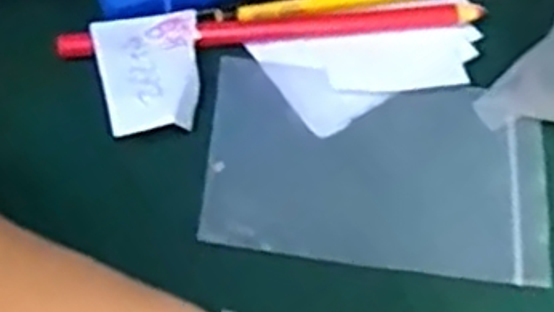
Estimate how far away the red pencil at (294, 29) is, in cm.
41.3
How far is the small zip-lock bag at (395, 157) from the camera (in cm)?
38.3
